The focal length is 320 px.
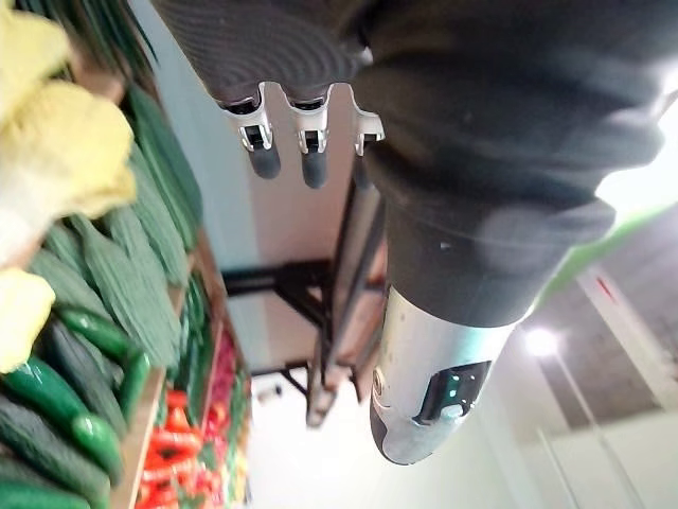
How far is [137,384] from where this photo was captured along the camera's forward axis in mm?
509

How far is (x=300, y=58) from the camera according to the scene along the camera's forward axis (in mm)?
75

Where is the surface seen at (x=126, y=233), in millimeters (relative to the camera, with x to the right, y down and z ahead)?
(-347, -47, 503)

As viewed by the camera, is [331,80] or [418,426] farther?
[418,426]

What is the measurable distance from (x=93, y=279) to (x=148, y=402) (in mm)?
218

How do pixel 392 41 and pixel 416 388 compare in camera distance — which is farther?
pixel 416 388

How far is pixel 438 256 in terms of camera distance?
0.07 metres

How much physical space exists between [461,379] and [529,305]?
29 mm

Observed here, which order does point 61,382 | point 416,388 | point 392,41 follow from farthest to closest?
point 61,382
point 416,388
point 392,41

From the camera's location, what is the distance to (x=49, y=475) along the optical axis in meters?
0.35

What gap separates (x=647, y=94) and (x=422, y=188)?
36mm

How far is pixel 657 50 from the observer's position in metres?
0.04

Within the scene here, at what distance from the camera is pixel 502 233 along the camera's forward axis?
2.51 inches

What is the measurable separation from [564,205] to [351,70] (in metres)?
0.06

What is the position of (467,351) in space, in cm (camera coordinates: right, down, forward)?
(3.2, 2.4, 8.7)

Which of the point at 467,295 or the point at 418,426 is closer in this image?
the point at 467,295

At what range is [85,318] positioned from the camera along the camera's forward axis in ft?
1.43

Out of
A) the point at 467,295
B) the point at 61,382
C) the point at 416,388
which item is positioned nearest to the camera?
the point at 467,295

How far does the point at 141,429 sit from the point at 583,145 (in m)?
0.65

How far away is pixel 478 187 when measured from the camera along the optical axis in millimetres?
60

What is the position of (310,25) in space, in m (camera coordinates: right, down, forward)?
(-0.008, -0.048, 0.065)

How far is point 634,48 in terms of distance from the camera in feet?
0.14

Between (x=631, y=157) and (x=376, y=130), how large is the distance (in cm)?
10.5
